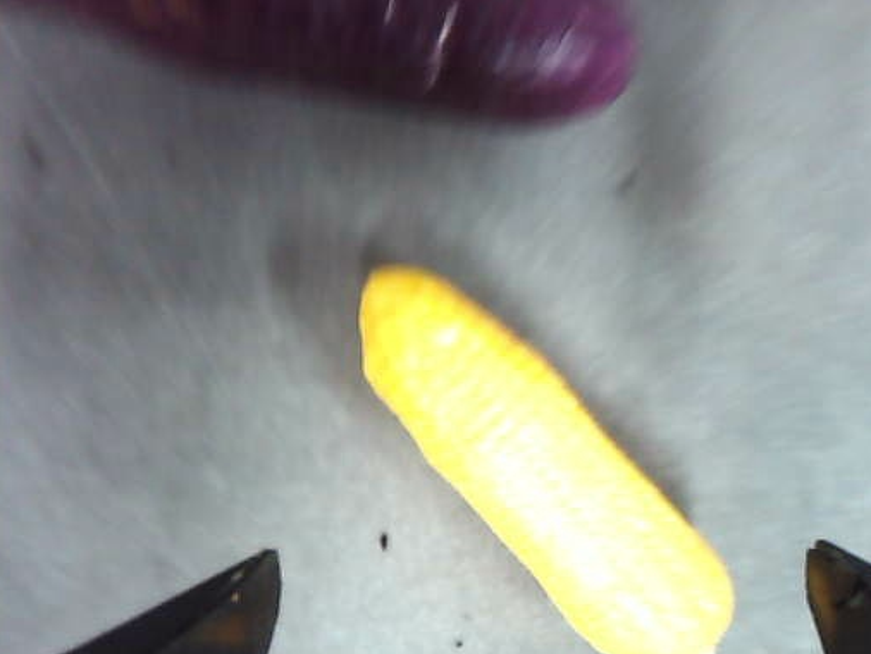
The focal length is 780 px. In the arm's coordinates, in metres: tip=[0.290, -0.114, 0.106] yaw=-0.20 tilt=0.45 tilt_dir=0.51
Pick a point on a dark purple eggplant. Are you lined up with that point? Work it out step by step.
Dark purple eggplant: at (493, 57)
Spot straight below the gripper: (432, 484)
Offset right in the picture ≈ 0.008 m
Offset up in the picture ≈ 0.106 m
Picture right, in the arm's axes = (cos(yaw), sin(yaw)) = (cos(-0.20), sin(-0.20)) = (0.980, -0.199)
Picture up, in the arm's axes = (-sin(yaw), cos(yaw)) = (0.199, 0.980)
Move = offset right × picture right + offset up × picture up = 0.008 × (0.980, -0.199) + 0.106 × (0.199, 0.980) = (0.029, 0.102) m
New position = tip + move = (0.290, -0.114) + (0.029, 0.102) = (0.319, -0.012) m
Distance to move = √(0.029² + 0.102²) = 0.106 m
Lined up (within 0.02 m)? 0.106 ≥ 0.02, so no
